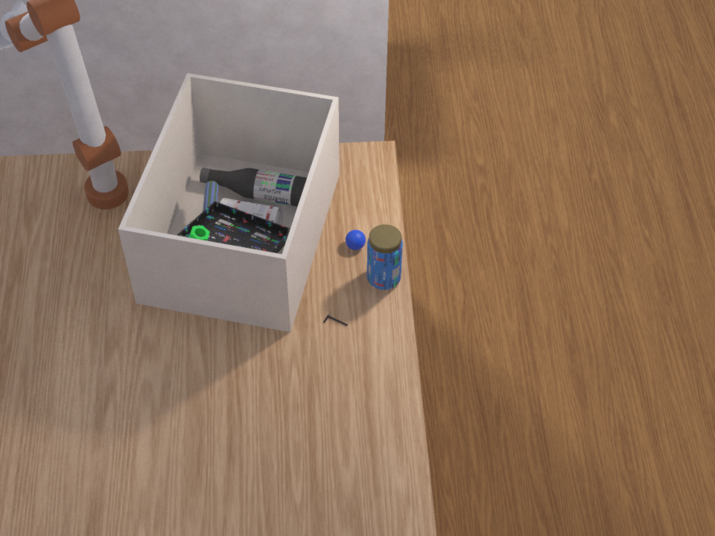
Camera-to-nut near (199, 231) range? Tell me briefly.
That's 219 cm.

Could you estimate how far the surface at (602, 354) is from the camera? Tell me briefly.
It's 325 cm away.

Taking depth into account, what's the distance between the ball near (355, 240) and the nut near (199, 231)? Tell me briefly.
About 31 cm.

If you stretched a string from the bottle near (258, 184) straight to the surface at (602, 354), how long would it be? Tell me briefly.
~129 cm

